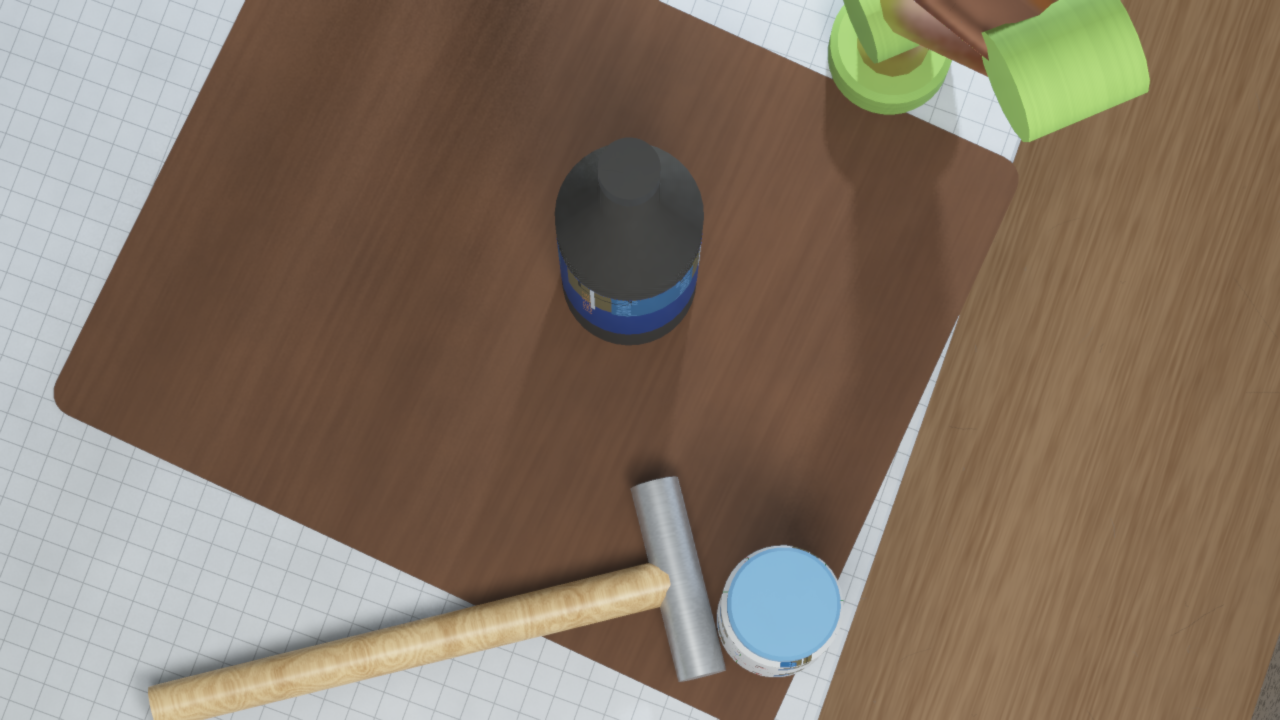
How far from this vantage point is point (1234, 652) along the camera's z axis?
2.43 metres

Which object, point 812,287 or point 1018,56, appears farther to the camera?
point 812,287

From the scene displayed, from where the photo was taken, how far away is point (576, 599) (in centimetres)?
180.4

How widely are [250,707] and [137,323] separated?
0.745 feet

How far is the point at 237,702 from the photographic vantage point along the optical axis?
179.8cm

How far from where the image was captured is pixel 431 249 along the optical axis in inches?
73.17

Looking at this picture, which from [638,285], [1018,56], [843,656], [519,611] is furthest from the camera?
[843,656]

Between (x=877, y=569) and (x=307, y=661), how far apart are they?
0.73 metres

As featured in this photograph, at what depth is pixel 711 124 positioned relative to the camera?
1870 mm

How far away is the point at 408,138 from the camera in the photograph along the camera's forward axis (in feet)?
6.13

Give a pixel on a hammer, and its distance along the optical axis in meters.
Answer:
[486,626], 1.801 meters

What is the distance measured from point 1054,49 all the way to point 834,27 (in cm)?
42.6

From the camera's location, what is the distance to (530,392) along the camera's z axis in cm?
184.6

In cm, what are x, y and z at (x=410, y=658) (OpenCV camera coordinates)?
(-12.6, 16.3, 180.1)

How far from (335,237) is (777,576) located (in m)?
0.34

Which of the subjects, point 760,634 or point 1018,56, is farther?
point 760,634

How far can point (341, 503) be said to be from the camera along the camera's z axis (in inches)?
72.31

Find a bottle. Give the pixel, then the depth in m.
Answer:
[629, 241], 1.630 m

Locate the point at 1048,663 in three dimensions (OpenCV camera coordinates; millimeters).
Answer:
(301, 224, 2425)
